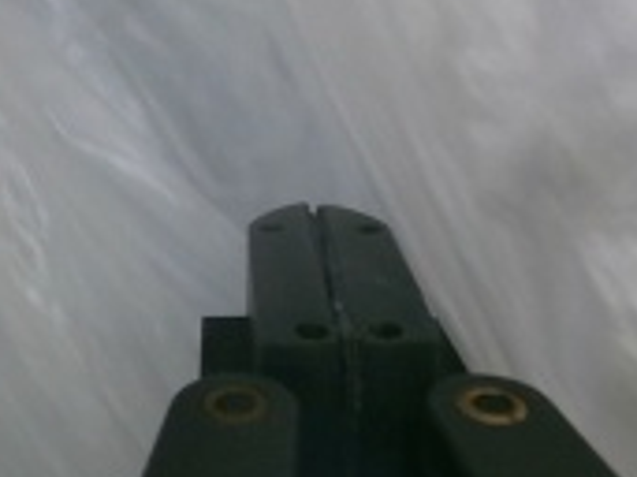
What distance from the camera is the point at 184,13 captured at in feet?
0.443

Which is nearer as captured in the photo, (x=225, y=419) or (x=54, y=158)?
(x=225, y=419)

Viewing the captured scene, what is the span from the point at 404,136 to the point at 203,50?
3.7cm

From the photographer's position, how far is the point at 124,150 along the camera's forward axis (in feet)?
0.415

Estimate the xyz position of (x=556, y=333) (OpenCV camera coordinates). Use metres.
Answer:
(0.038, 0.015, 0.137)

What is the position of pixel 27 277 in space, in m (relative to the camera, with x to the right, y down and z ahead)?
(-0.041, 0.006, 0.111)

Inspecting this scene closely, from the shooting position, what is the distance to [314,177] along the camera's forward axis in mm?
137

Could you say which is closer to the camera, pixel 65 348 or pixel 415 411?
pixel 415 411

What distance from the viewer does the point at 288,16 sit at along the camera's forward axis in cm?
13.9

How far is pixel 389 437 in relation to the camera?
0.264 feet

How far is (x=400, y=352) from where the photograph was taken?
0.080m

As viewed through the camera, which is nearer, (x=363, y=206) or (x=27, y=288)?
(x=27, y=288)

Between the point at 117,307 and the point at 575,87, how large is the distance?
86 mm

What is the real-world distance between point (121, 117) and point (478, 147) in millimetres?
60

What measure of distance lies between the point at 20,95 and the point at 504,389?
0.087 meters

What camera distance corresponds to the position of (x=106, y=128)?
12.7cm

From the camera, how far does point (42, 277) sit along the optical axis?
112mm
